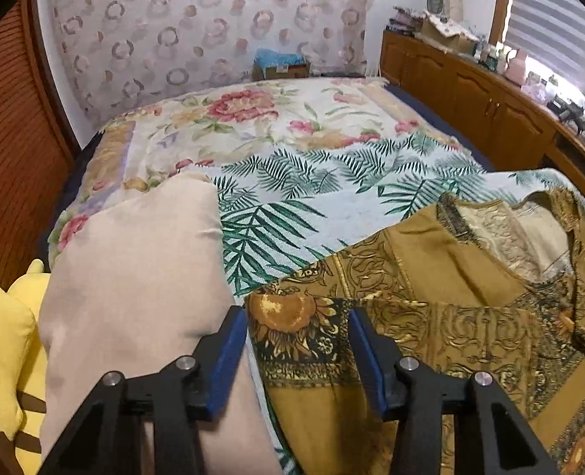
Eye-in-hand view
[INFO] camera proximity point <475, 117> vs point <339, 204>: Point <339, 204>.
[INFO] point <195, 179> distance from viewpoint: 17.7 cm.
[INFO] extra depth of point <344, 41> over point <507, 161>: 51.7 cm.
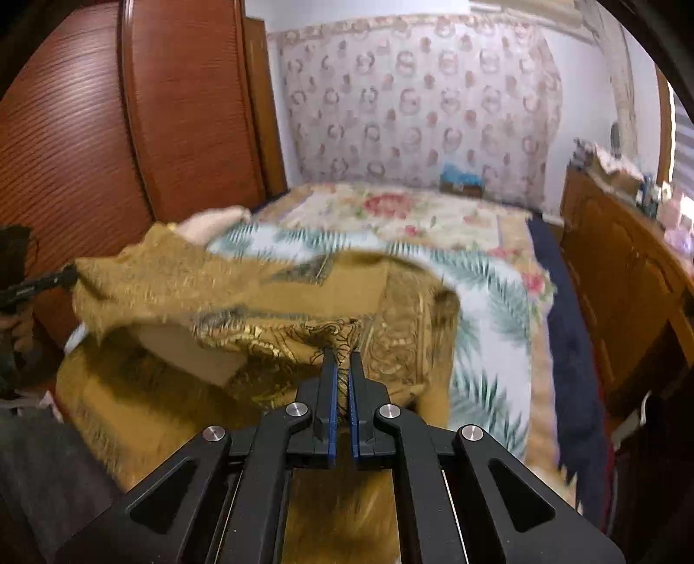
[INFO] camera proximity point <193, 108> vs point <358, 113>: Point <193, 108>.
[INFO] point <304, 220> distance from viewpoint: 121.0 cm.
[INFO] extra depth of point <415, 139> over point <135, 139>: 110.8 cm.
